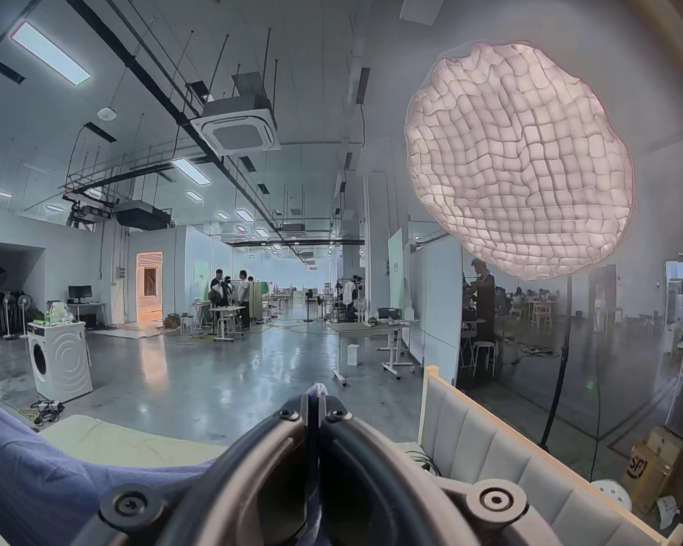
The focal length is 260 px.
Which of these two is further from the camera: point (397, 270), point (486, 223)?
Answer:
Point (397, 270)
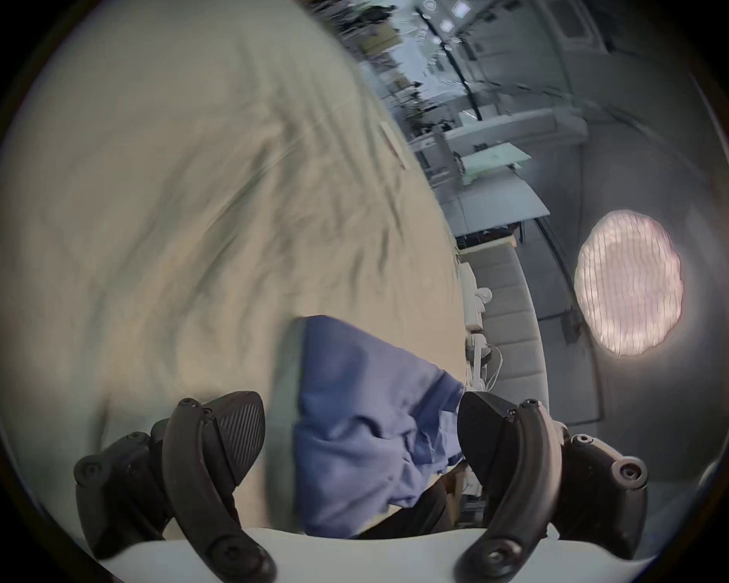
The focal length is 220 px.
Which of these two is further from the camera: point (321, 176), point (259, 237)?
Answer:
Point (321, 176)
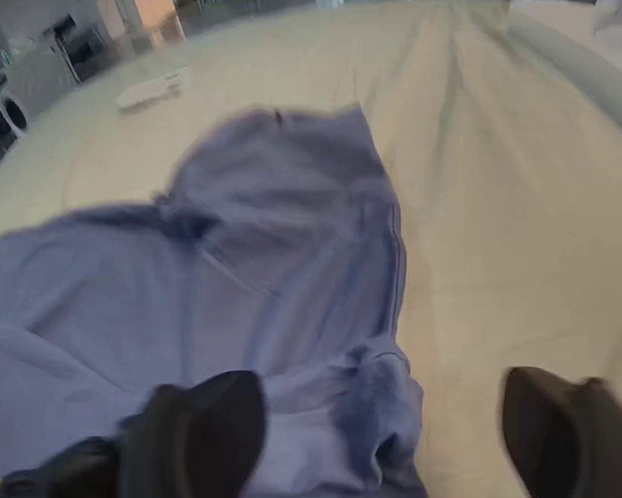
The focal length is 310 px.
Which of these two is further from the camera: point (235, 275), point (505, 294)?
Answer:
Point (235, 275)
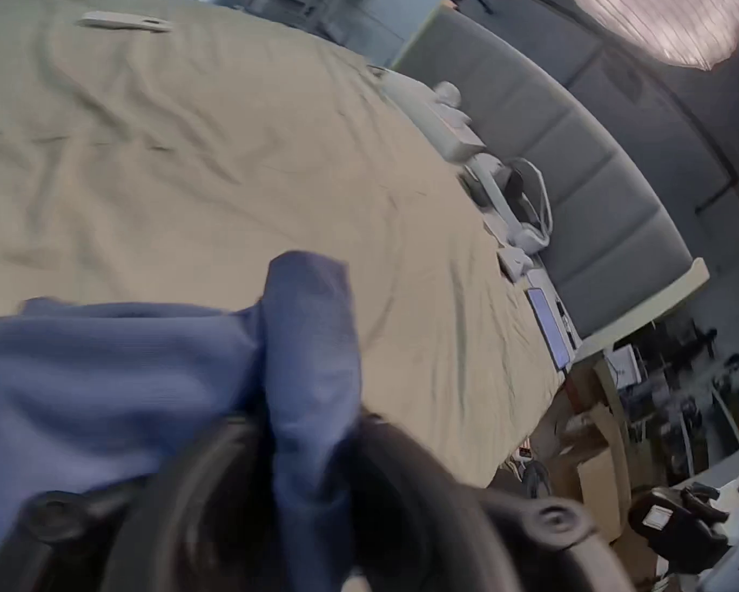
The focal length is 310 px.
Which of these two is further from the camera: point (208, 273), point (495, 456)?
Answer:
Point (495, 456)
